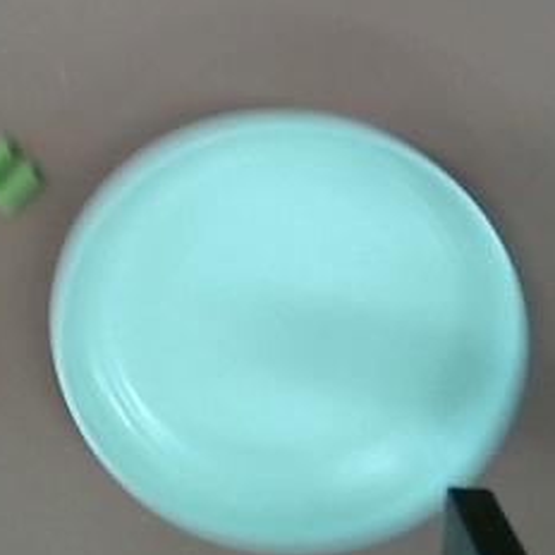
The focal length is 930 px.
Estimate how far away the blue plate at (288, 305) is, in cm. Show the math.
Physical span ≈ 19.7 cm
Opposite edges: (129, 490), (443, 175)
Span in pixels = sqrt((443 - 129)^2 + (490 - 175)^2) = 445 px
Depth = focal length * physical span / span in pixels = 930 * 19.7 / 445 = 41.2 cm
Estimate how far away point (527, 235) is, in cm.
39.9
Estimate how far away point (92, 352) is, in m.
0.410
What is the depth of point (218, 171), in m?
0.388
